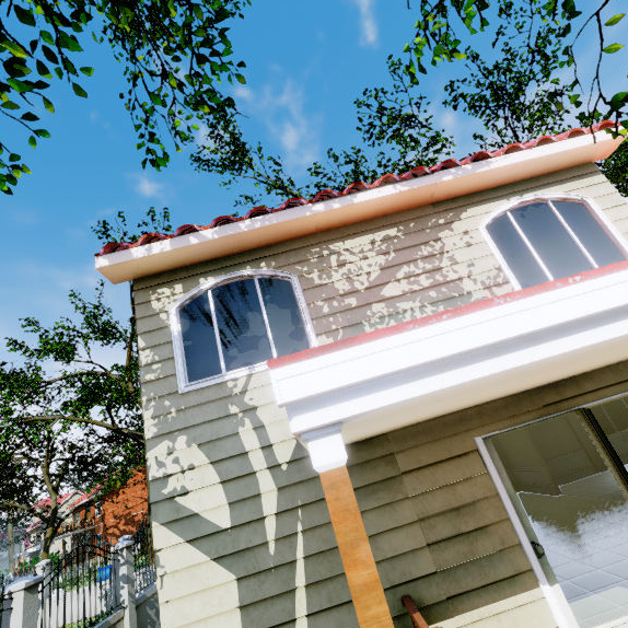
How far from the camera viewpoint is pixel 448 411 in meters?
4.02

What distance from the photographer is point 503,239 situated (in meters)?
5.65

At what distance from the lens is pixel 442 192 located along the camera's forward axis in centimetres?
572

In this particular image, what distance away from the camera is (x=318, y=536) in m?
4.04

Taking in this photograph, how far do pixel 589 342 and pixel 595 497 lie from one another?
9503 millimetres

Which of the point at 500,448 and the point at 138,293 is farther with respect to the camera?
the point at 500,448

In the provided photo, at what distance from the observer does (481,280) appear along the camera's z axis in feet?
17.4

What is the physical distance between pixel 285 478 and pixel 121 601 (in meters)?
7.63

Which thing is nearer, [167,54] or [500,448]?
[167,54]

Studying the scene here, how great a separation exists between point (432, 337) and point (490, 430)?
358 cm

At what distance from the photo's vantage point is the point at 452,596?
3814 millimetres

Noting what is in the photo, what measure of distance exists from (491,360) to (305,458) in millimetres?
3277

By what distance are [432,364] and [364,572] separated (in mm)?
918

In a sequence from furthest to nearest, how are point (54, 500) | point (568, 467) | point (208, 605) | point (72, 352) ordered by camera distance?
1. point (54, 500)
2. point (72, 352)
3. point (568, 467)
4. point (208, 605)

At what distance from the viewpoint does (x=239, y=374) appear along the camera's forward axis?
4.80 metres

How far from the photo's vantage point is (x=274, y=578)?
12.8 feet

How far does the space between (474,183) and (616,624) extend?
574 cm

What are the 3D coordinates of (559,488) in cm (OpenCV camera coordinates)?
(693, 493, 1015)

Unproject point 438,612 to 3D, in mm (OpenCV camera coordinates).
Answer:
(1301, 3134, 3761)

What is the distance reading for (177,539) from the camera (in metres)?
4.04

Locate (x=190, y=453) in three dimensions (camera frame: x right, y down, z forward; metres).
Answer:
(-1.56, 1.76, 4.41)

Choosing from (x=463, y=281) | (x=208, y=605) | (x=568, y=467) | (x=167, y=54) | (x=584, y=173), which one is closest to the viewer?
(x=208, y=605)

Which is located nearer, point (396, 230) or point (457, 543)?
point (457, 543)
